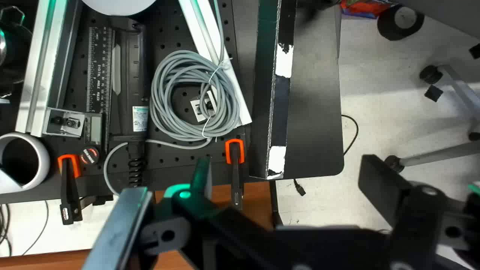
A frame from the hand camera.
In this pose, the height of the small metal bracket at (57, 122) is 0.9 inches.
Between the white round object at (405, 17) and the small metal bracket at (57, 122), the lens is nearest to the small metal bracket.
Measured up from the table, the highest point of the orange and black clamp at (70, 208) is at 1.5 inches.
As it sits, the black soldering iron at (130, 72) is 1.3 inches tall.
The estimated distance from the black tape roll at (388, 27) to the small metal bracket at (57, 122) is 51.4 inches.
